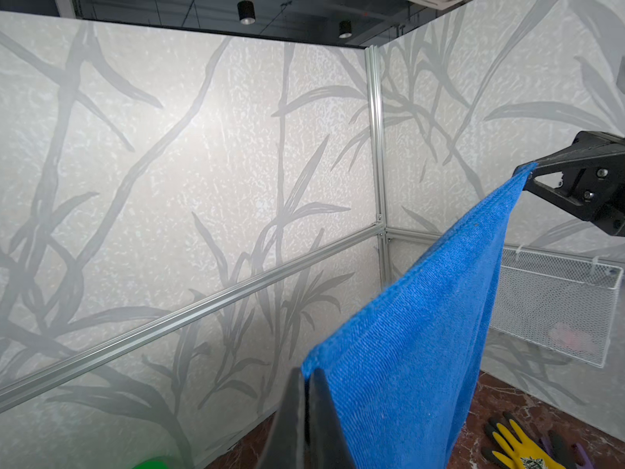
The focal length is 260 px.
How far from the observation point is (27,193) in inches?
17.34

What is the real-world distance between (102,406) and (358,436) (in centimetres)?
68.7

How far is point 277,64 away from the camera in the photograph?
2.228ft

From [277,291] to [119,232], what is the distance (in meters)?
0.42

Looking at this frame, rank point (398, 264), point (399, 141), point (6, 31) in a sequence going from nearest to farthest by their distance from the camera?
1. point (6, 31)
2. point (399, 141)
3. point (398, 264)

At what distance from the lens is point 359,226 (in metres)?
0.96

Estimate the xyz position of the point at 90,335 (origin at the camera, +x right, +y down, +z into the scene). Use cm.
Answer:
(-44.3, 18.7, 52.1)

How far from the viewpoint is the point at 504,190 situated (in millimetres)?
245

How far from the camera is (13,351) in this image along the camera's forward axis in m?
0.46

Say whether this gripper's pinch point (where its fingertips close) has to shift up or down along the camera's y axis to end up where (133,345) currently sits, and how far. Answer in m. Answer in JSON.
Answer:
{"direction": "down", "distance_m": 0.171}

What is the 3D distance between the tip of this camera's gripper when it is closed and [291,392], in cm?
1.7

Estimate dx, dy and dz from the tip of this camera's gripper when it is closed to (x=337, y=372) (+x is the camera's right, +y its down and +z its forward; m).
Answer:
(0.011, -0.001, 0.007)

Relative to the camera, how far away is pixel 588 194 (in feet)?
0.84

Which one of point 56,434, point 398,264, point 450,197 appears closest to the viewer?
point 56,434

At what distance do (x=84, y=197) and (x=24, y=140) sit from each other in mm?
113

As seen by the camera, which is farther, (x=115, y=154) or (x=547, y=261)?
(x=547, y=261)

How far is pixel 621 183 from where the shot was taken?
0.24 m

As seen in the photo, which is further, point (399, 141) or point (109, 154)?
point (399, 141)

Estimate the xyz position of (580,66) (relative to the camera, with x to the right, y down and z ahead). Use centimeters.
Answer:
(54.1, -31.8, 53.4)

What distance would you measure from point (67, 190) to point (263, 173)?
0.40m

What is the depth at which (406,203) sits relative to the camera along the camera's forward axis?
927mm

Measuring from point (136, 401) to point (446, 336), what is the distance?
70.1 centimetres

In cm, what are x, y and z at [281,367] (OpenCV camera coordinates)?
(-9.8, 39.3, 83.2)

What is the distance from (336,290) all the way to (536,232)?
1.899ft

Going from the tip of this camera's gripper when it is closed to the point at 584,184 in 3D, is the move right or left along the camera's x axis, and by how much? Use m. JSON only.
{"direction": "right", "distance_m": 0.268}

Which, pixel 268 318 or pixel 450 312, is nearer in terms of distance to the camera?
pixel 450 312

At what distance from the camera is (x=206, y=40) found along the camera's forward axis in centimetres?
57.1
